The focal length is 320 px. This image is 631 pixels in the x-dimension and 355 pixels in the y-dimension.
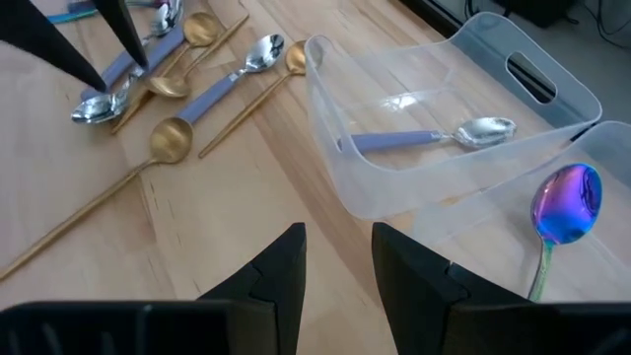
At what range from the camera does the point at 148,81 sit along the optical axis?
0.298m

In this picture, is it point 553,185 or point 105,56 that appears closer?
point 553,185

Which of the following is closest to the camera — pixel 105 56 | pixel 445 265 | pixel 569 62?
pixel 445 265

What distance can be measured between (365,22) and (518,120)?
0.216 metres

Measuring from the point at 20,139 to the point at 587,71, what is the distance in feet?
7.601

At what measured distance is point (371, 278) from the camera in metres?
0.227

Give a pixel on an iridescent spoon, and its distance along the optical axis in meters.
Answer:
(568, 201), 0.230 meters

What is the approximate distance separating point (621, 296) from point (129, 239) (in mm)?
363

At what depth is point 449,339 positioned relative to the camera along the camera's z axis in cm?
6.1

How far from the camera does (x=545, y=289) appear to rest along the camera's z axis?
0.763ft

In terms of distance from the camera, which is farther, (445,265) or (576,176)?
(576,176)

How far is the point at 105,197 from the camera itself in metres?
0.244

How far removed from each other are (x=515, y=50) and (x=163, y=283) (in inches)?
13.45

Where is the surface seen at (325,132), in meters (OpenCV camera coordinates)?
(0.011, -0.043, 0.295)

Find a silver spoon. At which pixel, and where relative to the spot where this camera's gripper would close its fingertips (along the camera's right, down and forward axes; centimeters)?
(481,130), offset (14.3, -6.3, 18.1)

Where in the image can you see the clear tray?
[433, 173]

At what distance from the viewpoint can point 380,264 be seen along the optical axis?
97mm

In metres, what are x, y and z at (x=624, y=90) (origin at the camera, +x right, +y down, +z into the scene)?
(1.621, -0.464, 1.652)

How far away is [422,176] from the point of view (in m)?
0.279

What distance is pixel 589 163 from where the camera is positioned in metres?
0.301
